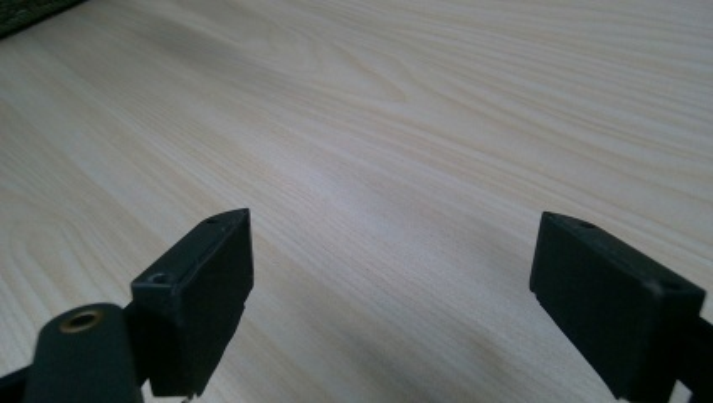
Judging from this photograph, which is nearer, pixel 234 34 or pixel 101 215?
pixel 101 215

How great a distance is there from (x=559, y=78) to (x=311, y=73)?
0.136m

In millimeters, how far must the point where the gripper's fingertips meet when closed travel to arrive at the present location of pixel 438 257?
41

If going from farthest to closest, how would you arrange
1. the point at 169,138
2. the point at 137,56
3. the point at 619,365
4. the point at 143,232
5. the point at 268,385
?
the point at 137,56 > the point at 169,138 > the point at 143,232 > the point at 268,385 > the point at 619,365

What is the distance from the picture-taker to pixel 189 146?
191mm

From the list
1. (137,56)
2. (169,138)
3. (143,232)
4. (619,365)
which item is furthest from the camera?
(137,56)

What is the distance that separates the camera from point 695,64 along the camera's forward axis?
0.187m

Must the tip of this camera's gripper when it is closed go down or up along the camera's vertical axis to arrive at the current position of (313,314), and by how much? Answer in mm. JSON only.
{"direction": "down", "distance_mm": 35}

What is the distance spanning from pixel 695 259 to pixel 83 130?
296mm

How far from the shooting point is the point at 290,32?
24.3 centimetres

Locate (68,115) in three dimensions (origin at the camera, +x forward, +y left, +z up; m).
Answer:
(0.217, 0.172, 0.052)

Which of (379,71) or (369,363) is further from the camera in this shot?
(379,71)

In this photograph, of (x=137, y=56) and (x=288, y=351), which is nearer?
(x=288, y=351)

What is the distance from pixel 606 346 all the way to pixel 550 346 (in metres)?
0.056

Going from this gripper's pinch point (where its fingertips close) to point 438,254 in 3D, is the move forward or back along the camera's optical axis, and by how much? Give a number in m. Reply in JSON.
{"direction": "forward", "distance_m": 0.031}

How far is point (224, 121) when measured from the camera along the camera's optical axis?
0.655 ft

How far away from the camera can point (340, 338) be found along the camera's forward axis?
129mm

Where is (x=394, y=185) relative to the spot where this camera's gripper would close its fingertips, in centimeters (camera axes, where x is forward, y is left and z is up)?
(5.2, -0.8, 1.4)

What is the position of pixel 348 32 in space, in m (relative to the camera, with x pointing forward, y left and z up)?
(0.236, 0.004, 0.109)

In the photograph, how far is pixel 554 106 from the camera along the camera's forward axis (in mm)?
181

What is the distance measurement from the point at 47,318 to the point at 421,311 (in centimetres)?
14.7

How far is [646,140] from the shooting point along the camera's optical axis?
0.537ft

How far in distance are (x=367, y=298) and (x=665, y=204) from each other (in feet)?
0.408

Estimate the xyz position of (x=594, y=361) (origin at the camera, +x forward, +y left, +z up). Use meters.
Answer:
(0.074, -0.049, -0.033)

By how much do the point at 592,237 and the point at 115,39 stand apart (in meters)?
0.316

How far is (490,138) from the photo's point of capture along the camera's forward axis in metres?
0.174

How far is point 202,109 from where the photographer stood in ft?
0.679
